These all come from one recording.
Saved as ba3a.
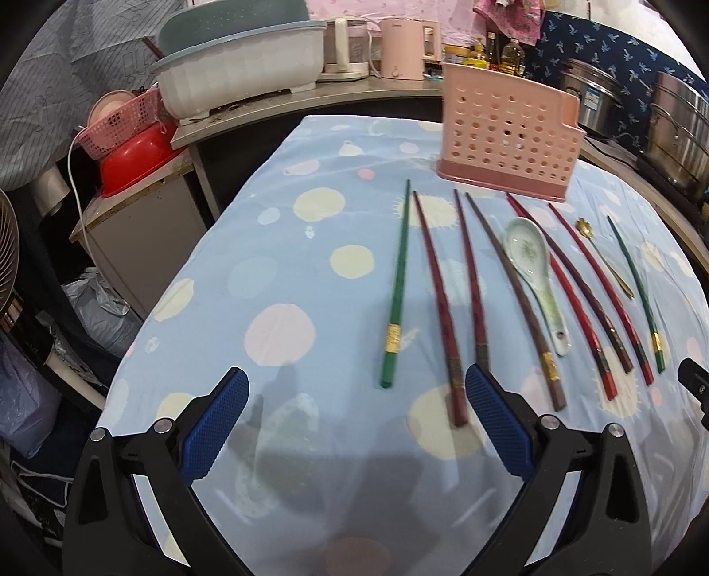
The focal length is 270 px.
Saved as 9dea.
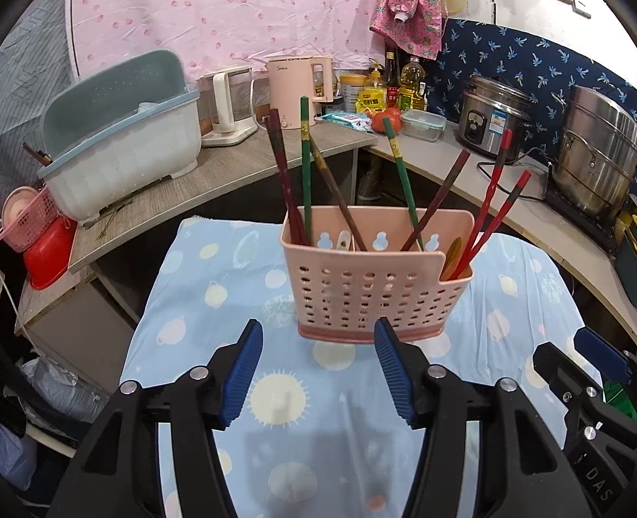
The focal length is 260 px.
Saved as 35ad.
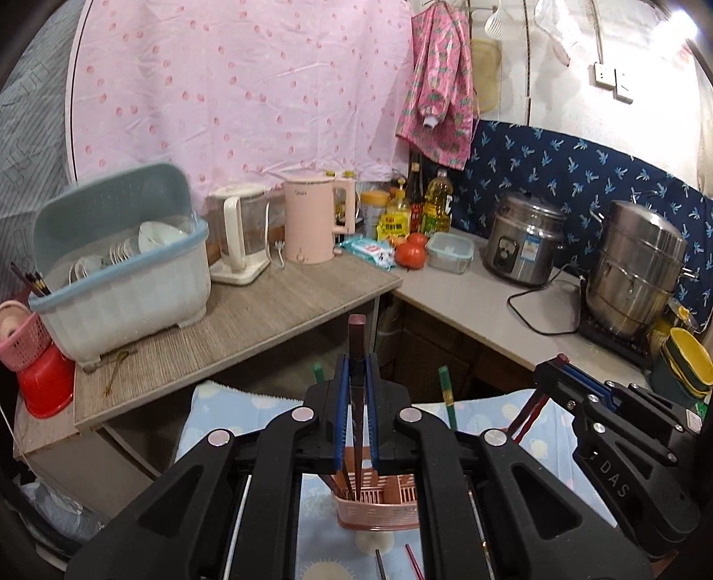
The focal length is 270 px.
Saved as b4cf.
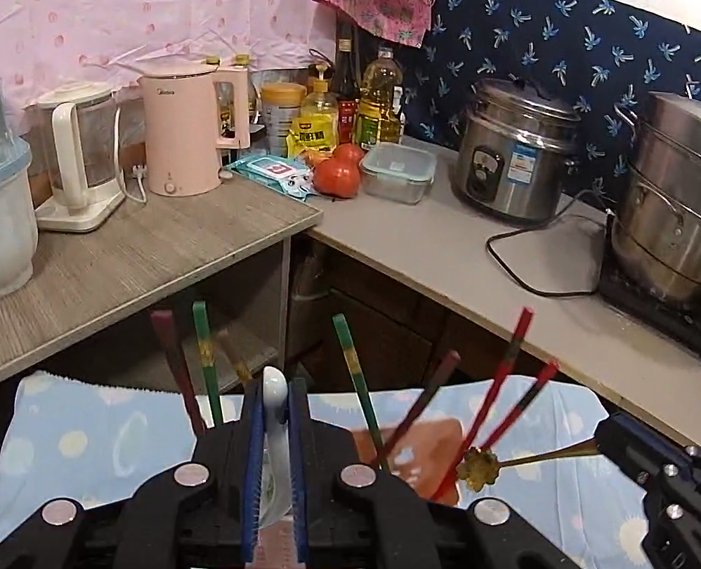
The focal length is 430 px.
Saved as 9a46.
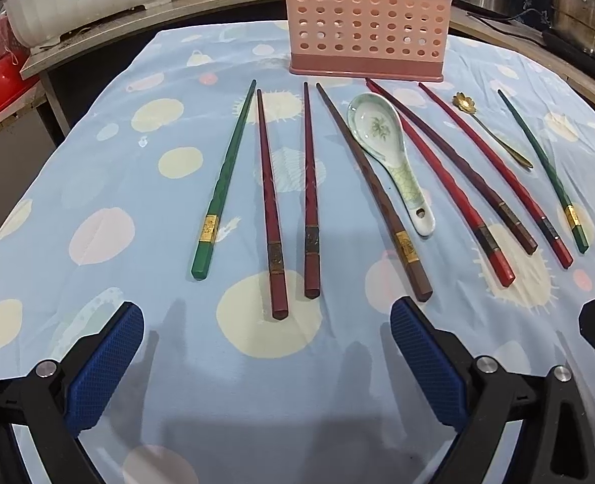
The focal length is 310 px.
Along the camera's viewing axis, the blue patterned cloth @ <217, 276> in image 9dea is 35.7 centimetres out.
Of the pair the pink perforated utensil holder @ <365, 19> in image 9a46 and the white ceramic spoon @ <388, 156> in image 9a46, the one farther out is the pink perforated utensil holder.
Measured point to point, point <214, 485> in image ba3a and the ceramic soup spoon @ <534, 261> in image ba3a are 27.4 centimetres apart.
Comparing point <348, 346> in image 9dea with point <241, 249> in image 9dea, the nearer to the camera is point <348, 346> in image 9dea.
